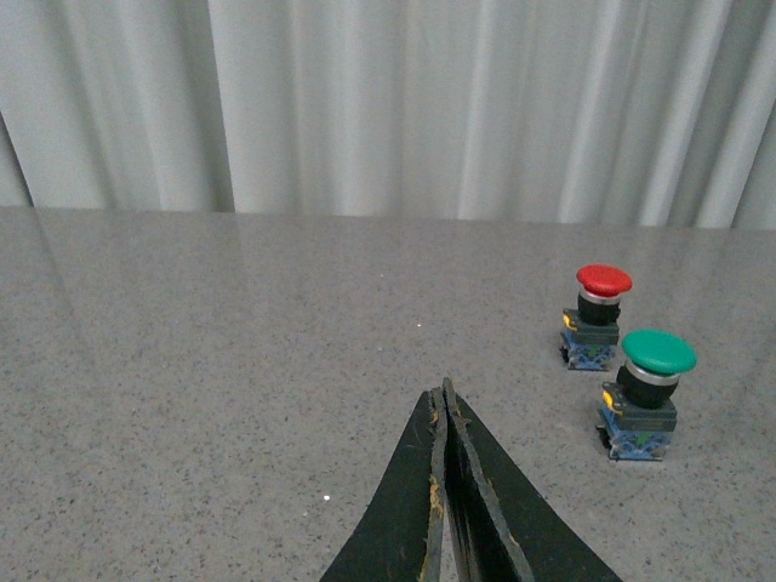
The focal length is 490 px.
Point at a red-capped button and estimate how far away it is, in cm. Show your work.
Location: (602, 279)
Opposite edges: (578, 280), (631, 280)
Span in the image = 631 - 578 = 53 px
Physical span ~ 3.7 cm
Depth = focal length * physical span / span in the image = 490 * 3.7 / 53 = 34.2 cm
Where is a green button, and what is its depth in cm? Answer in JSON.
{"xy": [656, 351], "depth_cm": 26.4}
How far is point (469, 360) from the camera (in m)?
0.38
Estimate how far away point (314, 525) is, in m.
0.25
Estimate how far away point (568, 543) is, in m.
0.06
